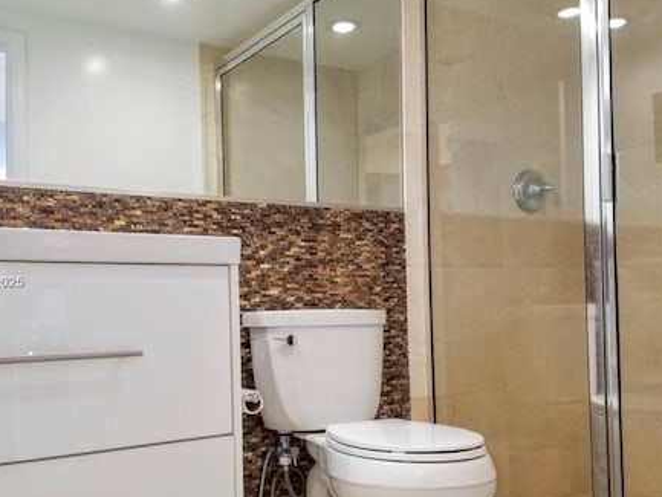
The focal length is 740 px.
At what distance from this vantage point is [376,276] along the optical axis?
7.49 feet

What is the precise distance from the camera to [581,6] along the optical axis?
82.7 inches

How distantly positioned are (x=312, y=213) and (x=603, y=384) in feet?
3.07

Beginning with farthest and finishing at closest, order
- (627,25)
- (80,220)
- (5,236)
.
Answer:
(627,25), (80,220), (5,236)

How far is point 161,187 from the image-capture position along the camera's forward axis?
1.94 meters

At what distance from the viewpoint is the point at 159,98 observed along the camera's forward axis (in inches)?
78.2

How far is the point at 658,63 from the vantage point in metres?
2.23

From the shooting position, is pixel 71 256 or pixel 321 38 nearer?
pixel 71 256

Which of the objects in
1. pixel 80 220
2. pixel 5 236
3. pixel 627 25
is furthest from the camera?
pixel 627 25

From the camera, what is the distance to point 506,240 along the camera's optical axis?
90.7 inches

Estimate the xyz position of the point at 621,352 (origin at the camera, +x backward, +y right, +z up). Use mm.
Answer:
(-2028, 795, -286)

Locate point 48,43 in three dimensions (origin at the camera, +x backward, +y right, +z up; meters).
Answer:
(-1.86, -0.71, 0.51)

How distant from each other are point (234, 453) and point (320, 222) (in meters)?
0.90

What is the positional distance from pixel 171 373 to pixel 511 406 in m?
1.24

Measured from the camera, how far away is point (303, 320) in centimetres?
183

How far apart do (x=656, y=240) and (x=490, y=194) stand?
500 mm

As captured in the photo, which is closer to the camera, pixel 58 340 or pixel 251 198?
pixel 58 340

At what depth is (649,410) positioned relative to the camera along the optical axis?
2.11 m

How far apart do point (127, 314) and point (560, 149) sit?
4.55 ft

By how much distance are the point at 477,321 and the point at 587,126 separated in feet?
2.16

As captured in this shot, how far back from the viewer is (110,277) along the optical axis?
133 centimetres

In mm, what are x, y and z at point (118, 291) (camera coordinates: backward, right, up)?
(-1333, -388, -78)

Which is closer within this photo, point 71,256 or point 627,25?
point 71,256
